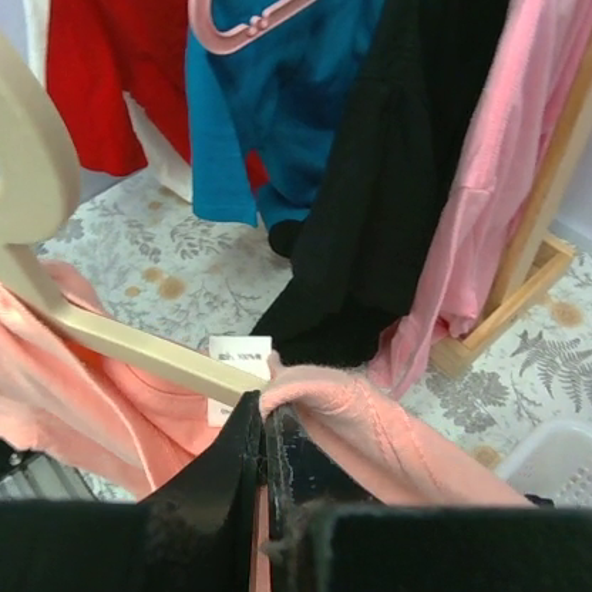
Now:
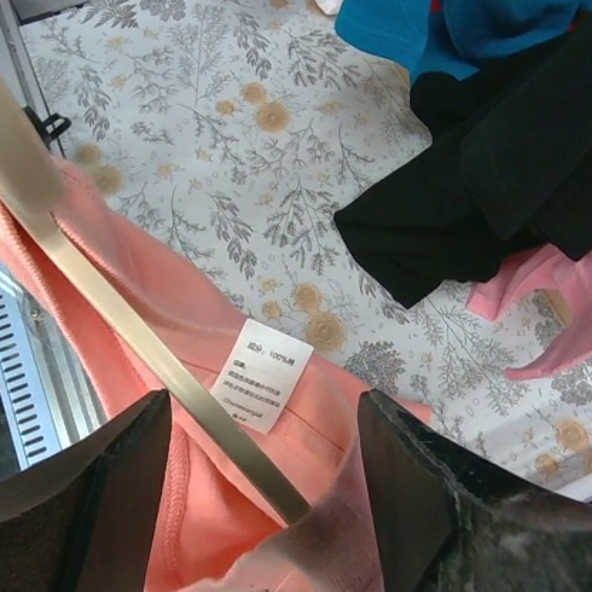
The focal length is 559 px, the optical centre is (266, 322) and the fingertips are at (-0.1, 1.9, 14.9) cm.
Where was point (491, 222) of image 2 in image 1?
[324, 305]
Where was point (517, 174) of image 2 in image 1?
[326, 268]
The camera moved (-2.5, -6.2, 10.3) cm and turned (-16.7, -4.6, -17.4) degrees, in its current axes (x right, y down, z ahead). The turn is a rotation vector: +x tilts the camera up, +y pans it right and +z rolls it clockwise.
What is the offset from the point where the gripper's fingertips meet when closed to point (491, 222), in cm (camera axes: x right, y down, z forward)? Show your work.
Match in image 1: (324, 305)
Lens distortion: small
With the camera's turn undone = (324, 305) rotated by (16.7, 4.6, 17.4) degrees = (402, 164)
Disparity in x = 402 - 491 = -89 px
Pixels from centre = 402 - 266 = 136 px
Depth = (focal length · move right - pixels from centre · move ahead) / disparity = (559 · (-2.5) - 136 · 10.3) / (-89) = (-1397.5 - 1400.8) / (-89) = -2798.3 / (-89) = 31.4 cm
Right of the camera = (x - centre x) · depth / focal length = (491 - 266) · 31.4 / 559 = 12.6 cm
Down from the camera = (y - centre y) · depth / focal length = (222 - 322) · 31.4 / 559 = -5.6 cm
From the fingertips = (right, down, depth) - fingertips = (12.6, -5.6, 31.4) - (-0.1, 1.9, 14.9) = (12.7, -7.5, 16.5) cm
Between the fingers? no
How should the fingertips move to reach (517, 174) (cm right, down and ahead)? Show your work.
Match in image 1: (326, 268)
Lens distortion: small
With the camera's turn undone = (326, 268) rotated by (16.7, 4.6, 17.4) degrees = (418, 125)
Disparity in x = 418 - 517 = -99 px
Pixels from centre = 418 - 266 = 152 px
Depth = (focal length · move right - pixels from centre · move ahead) / disparity = (559 · (-2.5) - 152 · 10.3) / (-99) = (-1397.5 - 1565.6) / (-99) = -2963.1 / (-99) = 29.9 cm
Right of the camera = (x - centre x) · depth / focal length = (517 - 266) · 29.9 / 559 = 13.4 cm
Down from the camera = (y - centre y) · depth / focal length = (174 - 322) · 29.9 / 559 = -7.9 cm
From the fingertips = (right, down, depth) - fingertips = (13.4, -7.9, 29.9) - (-0.1, 1.9, 14.9) = (13.5, -9.8, 15.0) cm
Between the fingers? no
